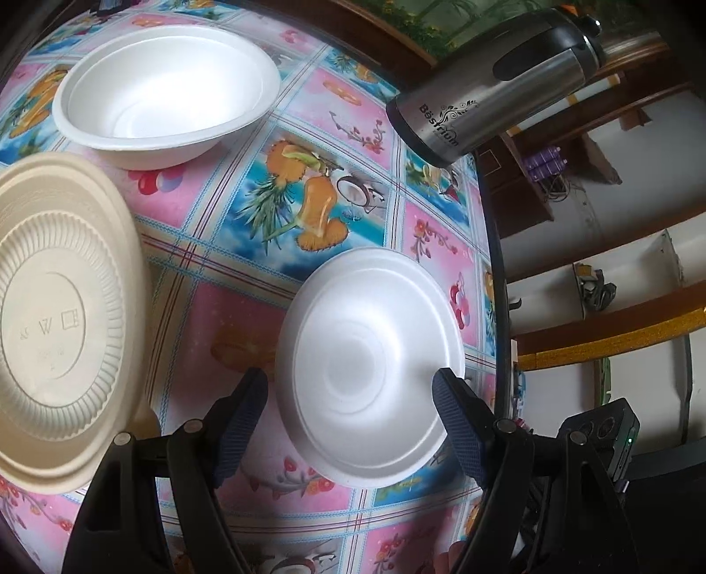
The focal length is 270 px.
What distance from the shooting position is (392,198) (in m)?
0.24

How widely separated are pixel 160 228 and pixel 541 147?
1.45 m

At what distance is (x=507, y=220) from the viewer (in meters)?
1.25

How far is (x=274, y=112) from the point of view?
188 mm

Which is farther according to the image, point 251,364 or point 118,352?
point 251,364

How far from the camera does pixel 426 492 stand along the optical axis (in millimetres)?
185

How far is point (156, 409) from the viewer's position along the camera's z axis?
0.10 meters

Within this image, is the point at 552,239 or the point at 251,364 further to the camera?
the point at 552,239

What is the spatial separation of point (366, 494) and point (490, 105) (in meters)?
0.39

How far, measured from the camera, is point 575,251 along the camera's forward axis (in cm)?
103.9

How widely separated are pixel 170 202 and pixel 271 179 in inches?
2.84

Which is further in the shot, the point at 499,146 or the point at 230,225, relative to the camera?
the point at 499,146

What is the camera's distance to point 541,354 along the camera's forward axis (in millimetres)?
958

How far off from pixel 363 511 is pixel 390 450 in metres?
0.07

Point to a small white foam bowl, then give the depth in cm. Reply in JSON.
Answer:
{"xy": [370, 366], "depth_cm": 16.2}

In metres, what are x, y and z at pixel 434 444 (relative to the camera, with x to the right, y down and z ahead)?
(0.052, 0.090, 0.145)

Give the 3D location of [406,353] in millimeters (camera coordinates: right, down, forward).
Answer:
(36, 35, 170)

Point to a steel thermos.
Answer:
(493,84)

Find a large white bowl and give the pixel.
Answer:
(167, 88)

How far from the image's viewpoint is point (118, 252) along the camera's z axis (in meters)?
0.07
